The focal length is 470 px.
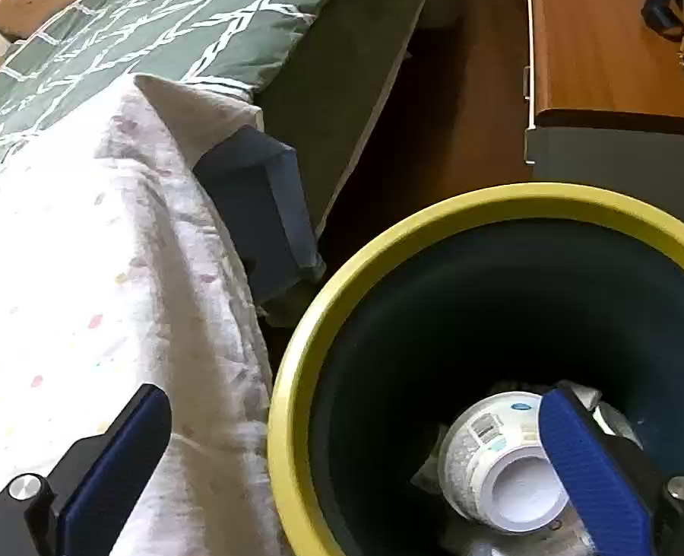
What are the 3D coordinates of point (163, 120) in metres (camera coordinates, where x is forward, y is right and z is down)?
(0.359, -0.152, -0.132)

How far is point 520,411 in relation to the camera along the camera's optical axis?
0.252 m

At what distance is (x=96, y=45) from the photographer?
1364 millimetres

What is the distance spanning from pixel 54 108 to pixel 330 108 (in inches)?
31.91

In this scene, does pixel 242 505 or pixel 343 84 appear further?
pixel 343 84

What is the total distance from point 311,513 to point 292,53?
835 mm

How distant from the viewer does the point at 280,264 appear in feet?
1.880

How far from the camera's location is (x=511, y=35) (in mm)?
1680

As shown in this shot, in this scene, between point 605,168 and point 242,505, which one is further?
point 605,168

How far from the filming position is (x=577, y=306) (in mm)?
262

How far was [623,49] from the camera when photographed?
18.99 inches

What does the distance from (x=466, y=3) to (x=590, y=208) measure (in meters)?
2.227

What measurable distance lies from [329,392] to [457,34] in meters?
1.991

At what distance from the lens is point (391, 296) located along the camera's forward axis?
0.255 m

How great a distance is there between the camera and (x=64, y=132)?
1.062 feet

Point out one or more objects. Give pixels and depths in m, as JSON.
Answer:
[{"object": "wooden desk", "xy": [594, 16], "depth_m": 0.549}, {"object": "white paper cup", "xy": [499, 465], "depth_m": 0.232}, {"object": "yellow-rimmed dark bin", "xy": [518, 214], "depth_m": 0.241}]

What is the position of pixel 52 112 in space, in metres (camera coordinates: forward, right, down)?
(1.059, -0.811, -0.452)

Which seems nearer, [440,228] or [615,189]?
[440,228]
